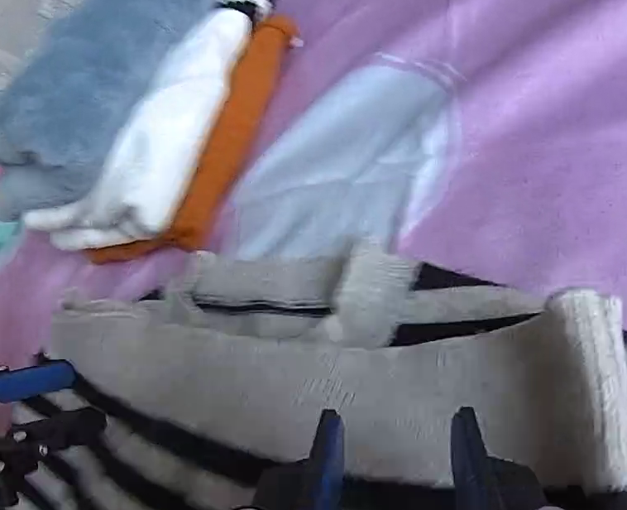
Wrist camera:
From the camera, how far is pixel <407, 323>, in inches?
7.4
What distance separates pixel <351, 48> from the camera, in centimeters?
33.8
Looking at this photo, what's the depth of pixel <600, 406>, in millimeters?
112
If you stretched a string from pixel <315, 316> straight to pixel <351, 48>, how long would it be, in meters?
0.209
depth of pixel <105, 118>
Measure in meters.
0.290
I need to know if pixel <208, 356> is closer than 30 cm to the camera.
yes
